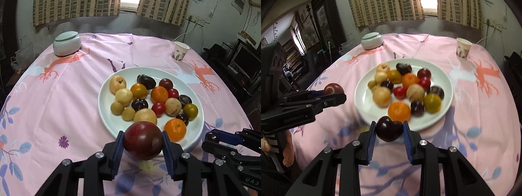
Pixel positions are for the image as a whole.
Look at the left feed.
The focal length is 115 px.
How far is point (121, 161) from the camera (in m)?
0.185
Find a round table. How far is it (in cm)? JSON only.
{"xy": [49, 105], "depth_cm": 21.7}
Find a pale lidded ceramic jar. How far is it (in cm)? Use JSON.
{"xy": [67, 43], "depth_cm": 34.2}
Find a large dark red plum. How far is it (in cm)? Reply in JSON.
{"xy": [143, 142], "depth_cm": 9.2}
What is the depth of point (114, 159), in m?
0.075
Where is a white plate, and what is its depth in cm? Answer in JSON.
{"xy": [112, 124], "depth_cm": 21.6}
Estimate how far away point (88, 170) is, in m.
0.059
